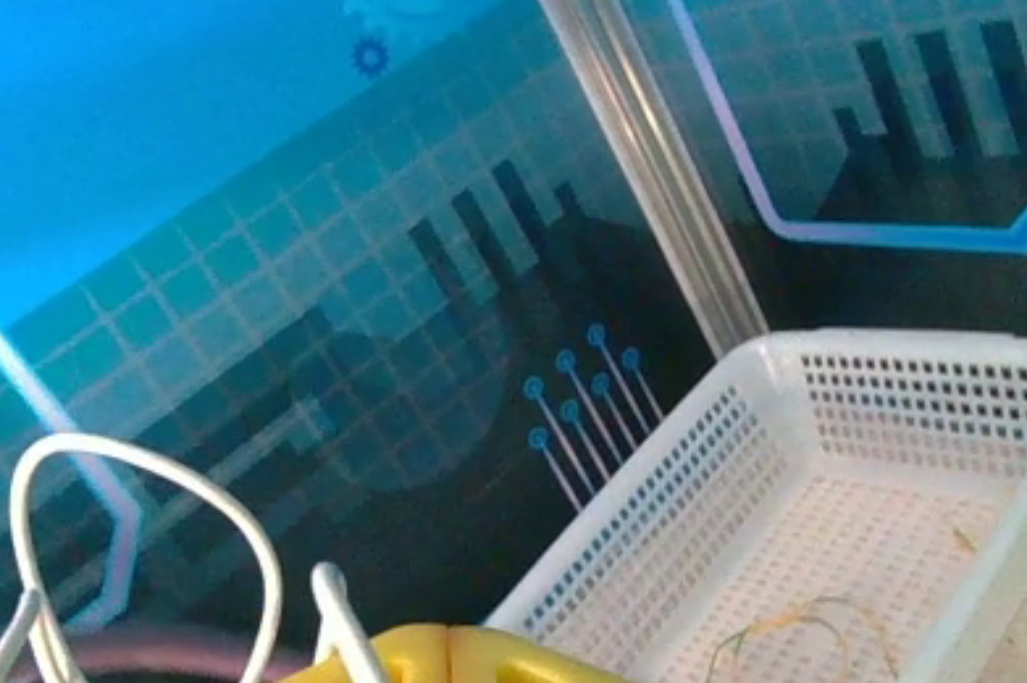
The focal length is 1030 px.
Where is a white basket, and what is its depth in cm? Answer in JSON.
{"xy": [881, 471], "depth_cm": 72.9}
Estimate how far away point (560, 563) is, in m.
0.676
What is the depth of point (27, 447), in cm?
67.5
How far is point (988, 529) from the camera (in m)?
0.646
